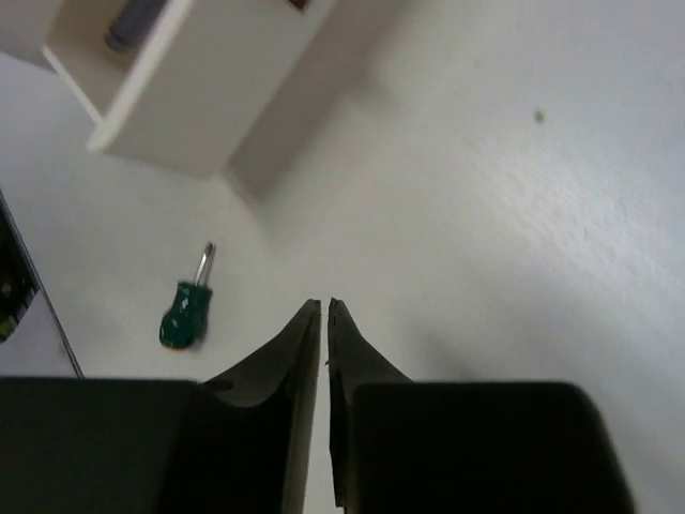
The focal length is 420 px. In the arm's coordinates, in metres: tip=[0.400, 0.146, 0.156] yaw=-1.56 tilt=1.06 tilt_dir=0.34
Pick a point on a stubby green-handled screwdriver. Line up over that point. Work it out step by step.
Stubby green-handled screwdriver: pixel (184, 321)
Where the gripper would land: (441, 306)
Offset right in the image ≈ -0.216 m
Offset up in the image ≈ -0.017 m
Image right, in the arm's axes = (cos(yaw), sin(yaw)) = (cos(-1.56), sin(-1.56)) = (0.011, -1.000)
Image up, in the arm's axes = (-sin(yaw), cos(yaw)) = (1.000, 0.011)
Move = offset right × image right + offset up × image up = -0.216 × (0.011, -1.000) + (-0.017) × (1.000, 0.011) = (-0.019, 0.216) m
New position = tip + move = (0.400, 0.146) + (-0.019, 0.216) = (0.381, 0.362) m
Distance to move = √((-0.019)² + 0.216²) = 0.217 m
Lined up already (within 0.02 m)? 0.217 ≥ 0.02, so no
